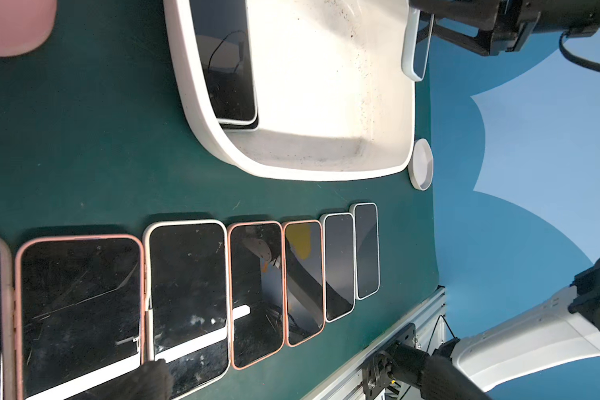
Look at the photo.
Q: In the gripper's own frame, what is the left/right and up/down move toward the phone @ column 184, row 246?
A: The gripper should go 10.4 centimeters left and 5.4 centimeters down.
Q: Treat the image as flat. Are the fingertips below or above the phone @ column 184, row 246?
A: The fingertips appear below the phone @ column 184, row 246 in the image.
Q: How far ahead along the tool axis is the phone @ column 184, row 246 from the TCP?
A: Still 14.2 centimeters.
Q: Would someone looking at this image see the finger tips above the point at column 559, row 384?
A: Yes.
